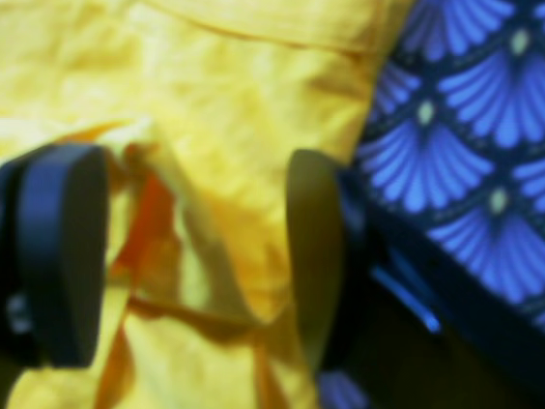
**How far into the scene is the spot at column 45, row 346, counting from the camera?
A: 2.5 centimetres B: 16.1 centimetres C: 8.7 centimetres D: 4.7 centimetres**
C

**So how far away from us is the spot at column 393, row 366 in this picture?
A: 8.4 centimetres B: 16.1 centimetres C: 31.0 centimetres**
A

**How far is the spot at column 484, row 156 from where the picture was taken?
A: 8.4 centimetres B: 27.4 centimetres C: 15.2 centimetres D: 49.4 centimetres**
C

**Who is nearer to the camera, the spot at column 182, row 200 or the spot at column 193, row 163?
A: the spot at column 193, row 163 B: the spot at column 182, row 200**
B

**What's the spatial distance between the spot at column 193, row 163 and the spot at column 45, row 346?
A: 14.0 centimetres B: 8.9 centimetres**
B

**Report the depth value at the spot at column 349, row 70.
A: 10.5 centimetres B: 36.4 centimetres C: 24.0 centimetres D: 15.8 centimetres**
D

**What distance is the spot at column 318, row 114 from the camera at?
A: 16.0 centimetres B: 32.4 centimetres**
A

